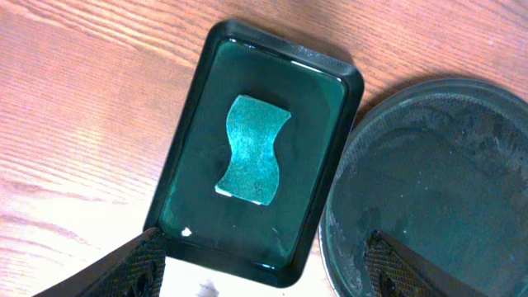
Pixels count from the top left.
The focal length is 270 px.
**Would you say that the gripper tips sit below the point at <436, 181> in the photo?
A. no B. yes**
B. yes

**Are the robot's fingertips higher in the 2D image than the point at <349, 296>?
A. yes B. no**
A. yes

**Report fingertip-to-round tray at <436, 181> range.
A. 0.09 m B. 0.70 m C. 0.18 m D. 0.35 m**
D. 0.35 m

